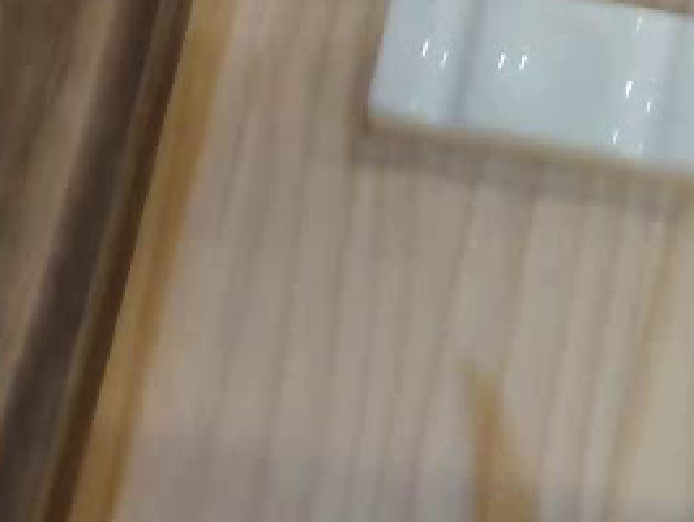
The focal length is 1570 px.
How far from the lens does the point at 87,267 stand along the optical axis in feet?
1.160

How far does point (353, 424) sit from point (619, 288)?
8.5 centimetres

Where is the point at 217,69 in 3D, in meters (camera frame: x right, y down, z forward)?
(-0.038, -0.058, 0.485)

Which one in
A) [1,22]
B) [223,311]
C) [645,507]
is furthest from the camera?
[223,311]

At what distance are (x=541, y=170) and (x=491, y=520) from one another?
103mm

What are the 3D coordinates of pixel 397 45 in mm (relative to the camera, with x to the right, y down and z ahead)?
(15, -62, 455)

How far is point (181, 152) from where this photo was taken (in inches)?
18.87

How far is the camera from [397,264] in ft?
1.497

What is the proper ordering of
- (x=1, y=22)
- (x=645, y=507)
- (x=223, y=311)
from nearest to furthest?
(x=1, y=22), (x=645, y=507), (x=223, y=311)

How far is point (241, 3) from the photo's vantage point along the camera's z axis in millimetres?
490

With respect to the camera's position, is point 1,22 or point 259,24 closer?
point 1,22

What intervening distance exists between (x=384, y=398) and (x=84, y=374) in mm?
118

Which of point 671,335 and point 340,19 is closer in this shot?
point 671,335

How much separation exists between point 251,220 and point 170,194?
2.6 centimetres

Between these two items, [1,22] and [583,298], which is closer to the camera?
[1,22]

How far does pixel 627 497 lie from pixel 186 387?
0.425 feet

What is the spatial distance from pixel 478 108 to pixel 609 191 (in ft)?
0.146

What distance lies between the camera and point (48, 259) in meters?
0.356

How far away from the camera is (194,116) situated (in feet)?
1.580

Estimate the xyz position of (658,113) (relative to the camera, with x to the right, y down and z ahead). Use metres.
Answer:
(0.087, -0.042, 0.436)

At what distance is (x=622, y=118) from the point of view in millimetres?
439

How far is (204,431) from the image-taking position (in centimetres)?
45.3

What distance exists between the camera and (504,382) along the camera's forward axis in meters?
0.440
